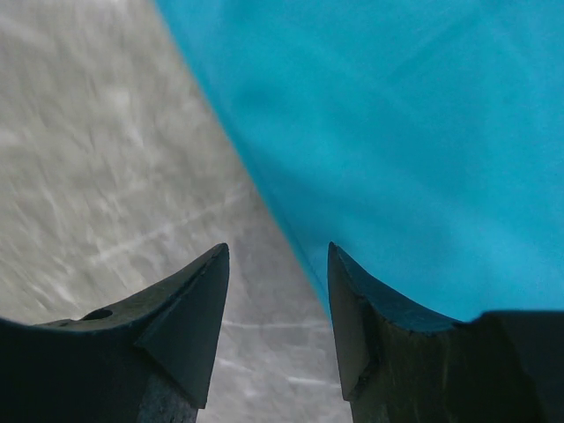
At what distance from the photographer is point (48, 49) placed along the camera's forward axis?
12.2 centimetres

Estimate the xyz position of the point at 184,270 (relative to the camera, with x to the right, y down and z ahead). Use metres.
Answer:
(-0.034, 0.019, 0.112)

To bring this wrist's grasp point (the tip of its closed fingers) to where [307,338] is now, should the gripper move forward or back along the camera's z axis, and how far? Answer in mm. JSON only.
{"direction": "forward", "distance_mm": 49}

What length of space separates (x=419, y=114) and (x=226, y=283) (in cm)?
10.5

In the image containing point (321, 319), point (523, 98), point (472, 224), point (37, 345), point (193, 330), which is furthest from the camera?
point (321, 319)

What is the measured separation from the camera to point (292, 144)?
0.144 meters

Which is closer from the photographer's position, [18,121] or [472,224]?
[18,121]

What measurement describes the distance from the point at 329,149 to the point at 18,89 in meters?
0.120

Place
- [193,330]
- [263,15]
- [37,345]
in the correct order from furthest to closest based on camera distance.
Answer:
[263,15] → [193,330] → [37,345]

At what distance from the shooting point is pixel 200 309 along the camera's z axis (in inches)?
4.06

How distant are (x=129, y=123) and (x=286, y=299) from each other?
0.112 m

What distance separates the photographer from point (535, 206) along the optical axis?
0.549ft

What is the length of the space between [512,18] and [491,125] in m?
0.040

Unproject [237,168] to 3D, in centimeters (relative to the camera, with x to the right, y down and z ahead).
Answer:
(-2.2, -1.7, 14.8)

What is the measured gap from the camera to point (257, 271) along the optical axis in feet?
0.569

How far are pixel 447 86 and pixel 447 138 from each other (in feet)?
0.071

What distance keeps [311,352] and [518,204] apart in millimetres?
135

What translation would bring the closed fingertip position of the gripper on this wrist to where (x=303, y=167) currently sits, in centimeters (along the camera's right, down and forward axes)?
(1.2, -3.6, 0.0)

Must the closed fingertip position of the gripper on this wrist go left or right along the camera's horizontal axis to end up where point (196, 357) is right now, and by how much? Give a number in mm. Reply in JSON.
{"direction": "left", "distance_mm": 21}

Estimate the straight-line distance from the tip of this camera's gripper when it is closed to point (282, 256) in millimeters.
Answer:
22

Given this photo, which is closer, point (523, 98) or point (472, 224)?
point (523, 98)

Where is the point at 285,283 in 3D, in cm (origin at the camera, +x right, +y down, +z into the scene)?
(-0.1, 3.8, 17.8)

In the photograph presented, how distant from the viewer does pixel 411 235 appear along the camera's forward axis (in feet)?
0.547

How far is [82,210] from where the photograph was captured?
0.150 meters

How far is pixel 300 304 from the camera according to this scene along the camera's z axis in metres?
0.185

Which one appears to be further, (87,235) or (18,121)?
(87,235)

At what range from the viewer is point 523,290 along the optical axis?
19.2 cm
